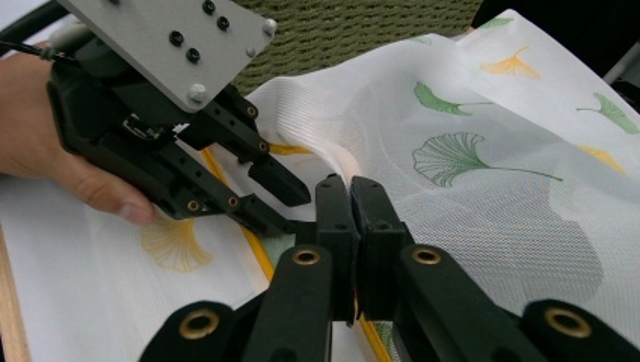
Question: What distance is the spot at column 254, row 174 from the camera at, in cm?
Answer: Around 20.7 centimeters.

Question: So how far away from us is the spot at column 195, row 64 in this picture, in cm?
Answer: Around 11.4 centimeters.

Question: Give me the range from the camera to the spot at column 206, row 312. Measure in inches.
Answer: Around 2.4 inches.

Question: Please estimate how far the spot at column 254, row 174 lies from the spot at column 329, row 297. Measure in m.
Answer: Around 0.154 meters.

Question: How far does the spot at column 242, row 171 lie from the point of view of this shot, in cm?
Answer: Around 23.9 centimeters.

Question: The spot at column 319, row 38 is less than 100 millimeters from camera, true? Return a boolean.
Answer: False

